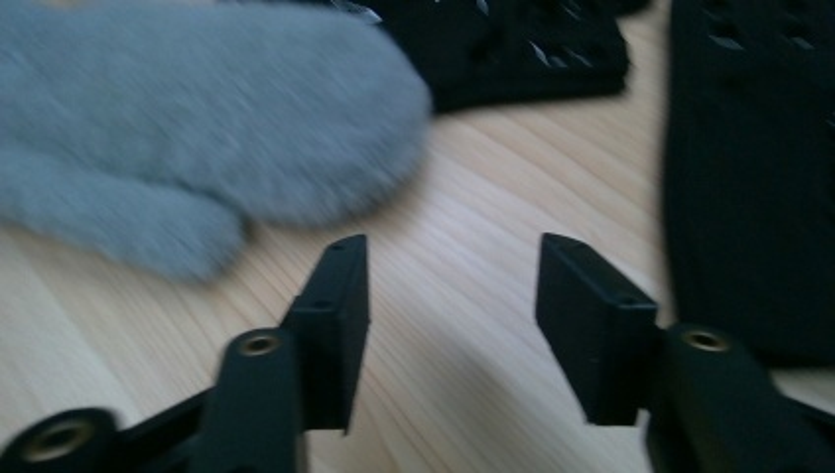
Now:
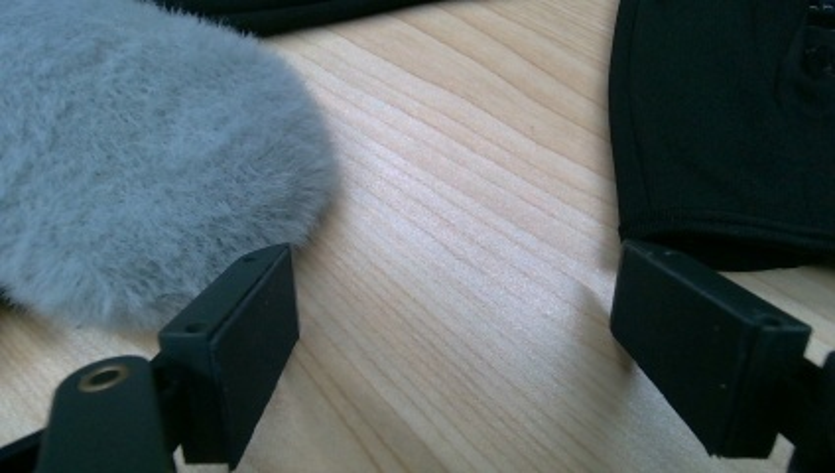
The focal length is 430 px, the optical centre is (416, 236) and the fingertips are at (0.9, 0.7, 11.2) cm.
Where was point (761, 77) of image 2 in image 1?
[793, 202]
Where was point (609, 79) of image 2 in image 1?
[664, 194]
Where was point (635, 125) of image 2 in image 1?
[688, 242]
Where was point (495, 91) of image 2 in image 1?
[561, 199]
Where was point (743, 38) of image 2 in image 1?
[777, 164]
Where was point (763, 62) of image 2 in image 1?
[794, 187]
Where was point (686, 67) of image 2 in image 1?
[730, 190]
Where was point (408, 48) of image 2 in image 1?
[480, 154]
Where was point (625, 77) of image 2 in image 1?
[678, 196]
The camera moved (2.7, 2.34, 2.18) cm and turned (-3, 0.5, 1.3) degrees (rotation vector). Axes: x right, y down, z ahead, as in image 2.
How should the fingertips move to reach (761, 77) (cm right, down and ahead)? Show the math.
In image 1: (793, 202)
Lens distortion: small
Corrected for the turn = (793, 202) rotated by (3, -0.5, -1.3) degrees = (788, 171)
Disparity in y = 171 − 77 = 94 px
Pixels from centre = 171 − 236 = -65 px
Depth = (focal length × move down − pixels from centre × move ahead) / disparity = (430 × 2.34 − (-65) × 2.18) / 94 = (1006.2 − (-141.7)) / 94 = 1147.9 / 94 = 12.2 cm
Right of the camera = (x − centre x) × depth / focal length = (761 − 416) × 12.2 / 430 = 9.8 cm
Down from the camera = (y − centre y) × depth / focal length = (77 − 236) × 12.2 / 430 = -4.5 cm
From the fingertips = (right, down, depth) − fingertips = (9.8, -4.5, 12.2) − (0.9, 0.7, 11.2) = (8.9, -5.2, 1.0) cm
Between the fingers? no
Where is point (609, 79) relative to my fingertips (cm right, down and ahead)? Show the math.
In image 1: (664, 194)
Lens distortion: small
Corrected for the turn = (664, 194) rotated by (3, -0.5, -1.3) degrees = (659, 166)
Disparity in y = 166 − 79 = 87 px
Pixels from centre = 166 − 236 = -70 px
Depth = (focal length × move down − pixels from centre × move ahead) / disparity = (430 × 2.34 − (-70) × 2.18) / 87 = (1006.2 − (-152.6)) / 87 = 1158.8 / 87 = 13.3 cm
Right of the camera = (x − centre x) × depth / focal length = (609 − 416) × 13.3 / 430 = 6.0 cm
Down from the camera = (y − centre y) × depth / focal length = (79 − 236) × 13.3 / 430 = -4.9 cm
From the fingertips = (right, down, depth) − fingertips = (6.0, -4.9, 13.3) − (0.9, 0.7, 11.2) = (5.1, -5.6, 2.1) cm
Between the fingers? no
